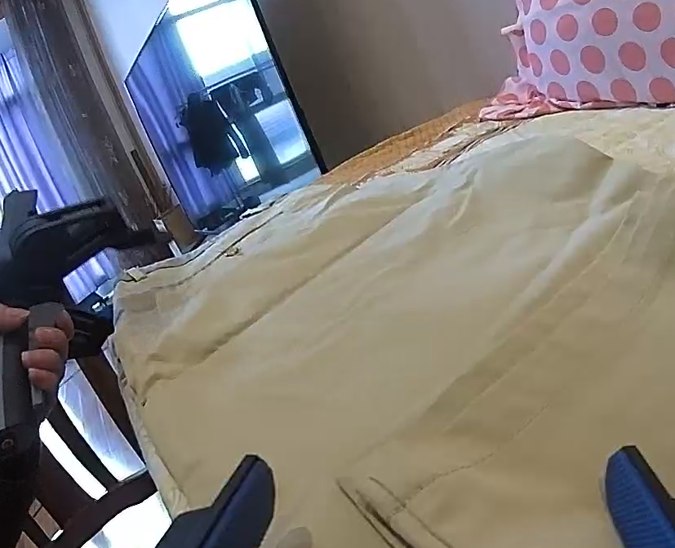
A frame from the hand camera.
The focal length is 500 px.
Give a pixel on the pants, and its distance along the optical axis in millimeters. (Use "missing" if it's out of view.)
[607, 331], 153 mm
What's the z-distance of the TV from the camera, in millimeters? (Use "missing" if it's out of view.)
1093 mm
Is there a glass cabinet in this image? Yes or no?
no
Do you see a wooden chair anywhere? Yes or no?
yes
